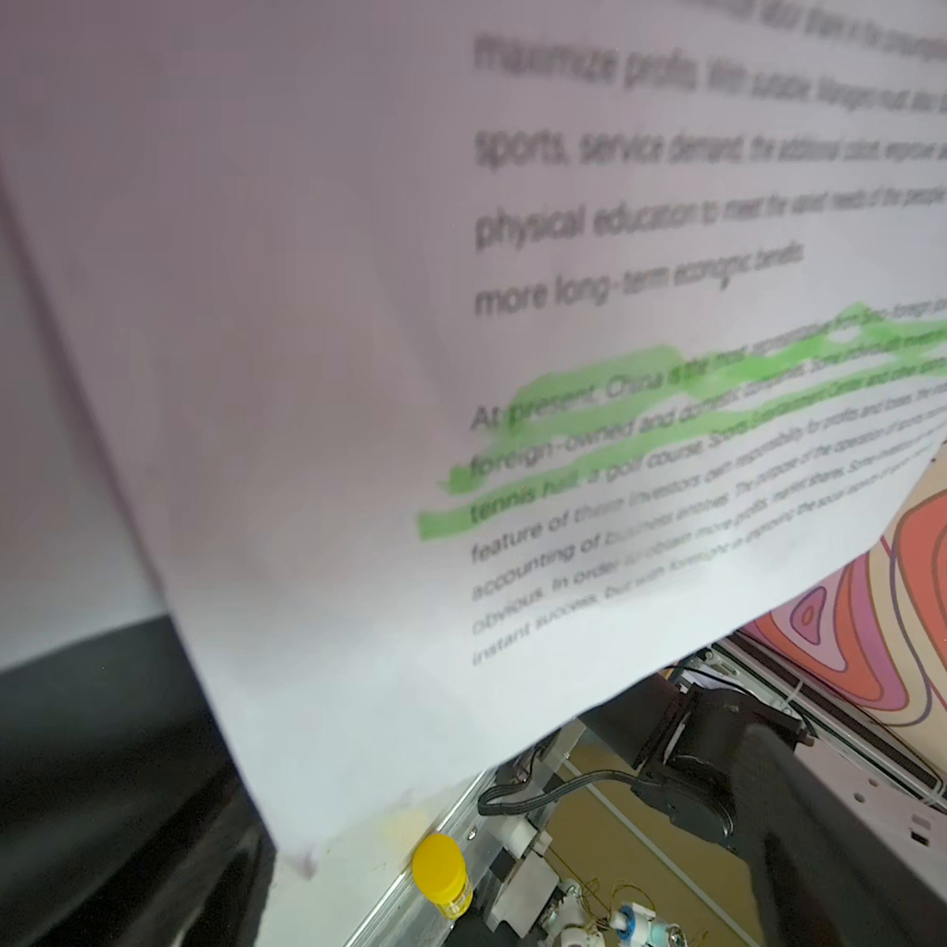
the green-highlighted passage at (649,372) left-right relation to gripper = Right.
Tool tip up/down in camera frame to the green-highlighted passage at (649,372) = Up.
the green-highlighted passage at (649,372) ahead of fingertips along the approach axis = 12 mm.
